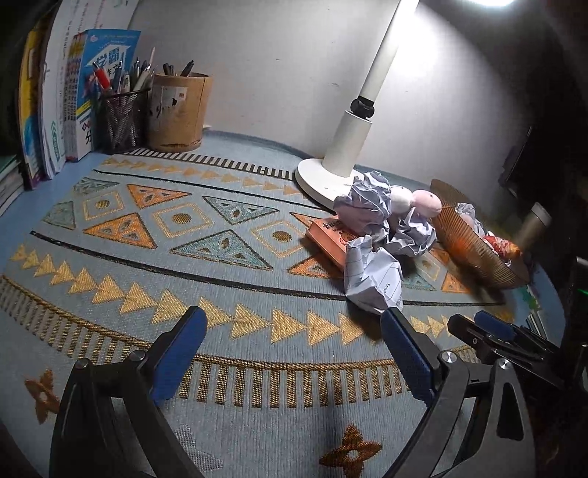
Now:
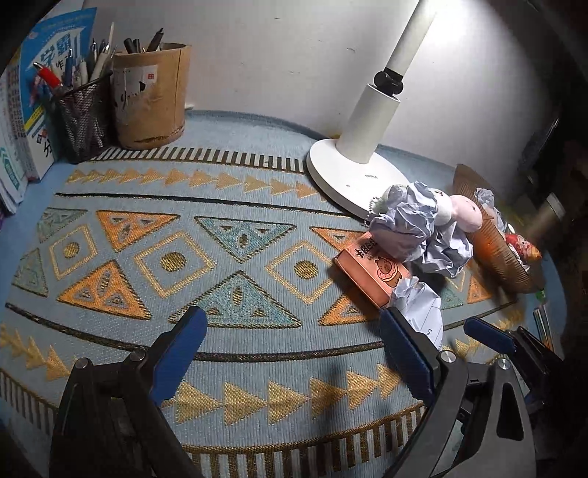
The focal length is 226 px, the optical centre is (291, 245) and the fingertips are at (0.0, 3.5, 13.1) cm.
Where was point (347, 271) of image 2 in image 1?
[316, 240]
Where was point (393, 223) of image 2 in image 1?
[350, 199]
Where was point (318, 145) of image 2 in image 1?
[305, 161]
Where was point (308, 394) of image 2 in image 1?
[270, 320]
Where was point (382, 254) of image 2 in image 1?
[346, 230]
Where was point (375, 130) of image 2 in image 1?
[352, 149]
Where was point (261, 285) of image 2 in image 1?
[245, 240]
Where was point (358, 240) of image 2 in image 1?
[326, 218]
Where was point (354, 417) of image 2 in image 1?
[312, 352]
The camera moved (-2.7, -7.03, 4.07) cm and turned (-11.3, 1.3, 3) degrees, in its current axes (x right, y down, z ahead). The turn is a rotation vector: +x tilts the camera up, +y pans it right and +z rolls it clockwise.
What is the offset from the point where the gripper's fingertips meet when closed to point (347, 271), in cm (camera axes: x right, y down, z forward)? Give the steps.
Match in image 1: (316, 240)
Lens distortion: small
Without the rotation = (316, 240) rotated by (11.3, -1.3, -3) degrees = (310, 193)
Parallax in y = 193 − 271 = -78 px
Pixels from centre = 193 − 245 = -52 px
Depth = (focal length × move down − pixels from centre × move ahead) ÷ parallax = (226 × (-7.03) − (-52) × 4.07) ÷ (-78) = (-1588.78 − (-211.64)) ÷ (-78) = -1377.14 ÷ (-78) = 17.7 cm
Right of the camera = (x − centre x) × depth ÷ focal length = (347 − 291) × 17.7 ÷ 226 = 4.4 cm
Down from the camera = (y − centre y) × depth ÷ focal length = (271 − 245) × 17.7 ÷ 226 = 2.0 cm
From the fingertips = (right, down, depth) − fingertips = (4.4, 2.0, 17.7) − (0.0, 3.5, 13.1) = (4.4, -1.5, 4.6) cm
If I closed now, would that point be between the fingertips? no
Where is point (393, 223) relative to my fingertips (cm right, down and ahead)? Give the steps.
Match in image 1: (350, 199)
Lens distortion: small
Without the rotation = (350, 199) rotated by (11.3, -1.3, -3) degrees = (344, 147)
Parallax in y = 147 − 223 = -76 px
Pixels from centre = 147 − 245 = -98 px
Depth = (focal length × move down − pixels from centre × move ahead) ÷ parallax = (226 × (-7.03) − (-98) × 4.07) ÷ (-76) = (-1588.78 − (-398.86)) ÷ (-76) = -1189.92 ÷ (-76) = 15.7 cm
Right of the camera ≈ 7.7 cm
Down from the camera ≈ -1.7 cm
From the fingertips = (right, down, depth) − fingertips = (7.7, -1.7, 15.7) − (0.0, 3.5, 13.1) = (7.7, -5.2, 2.6) cm
If I closed now, would that point be between the fingertips? no
